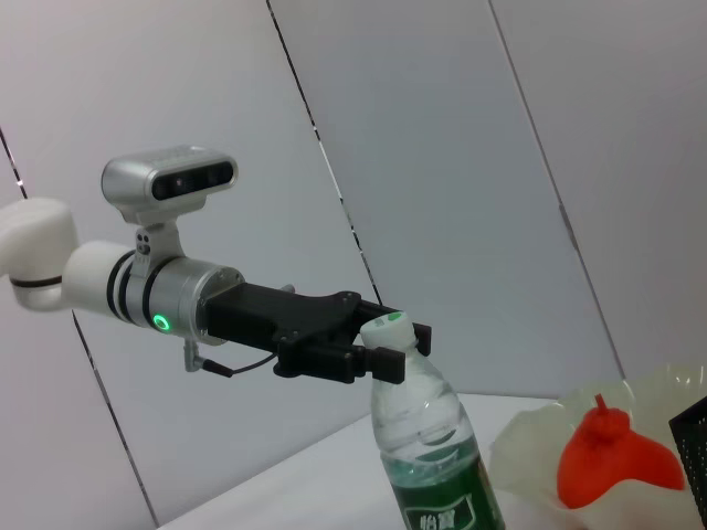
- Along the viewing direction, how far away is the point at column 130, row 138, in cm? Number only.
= 89.4
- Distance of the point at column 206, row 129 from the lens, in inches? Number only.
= 36.9
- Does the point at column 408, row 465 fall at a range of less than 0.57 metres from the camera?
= Yes.
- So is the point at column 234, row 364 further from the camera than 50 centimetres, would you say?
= Yes.
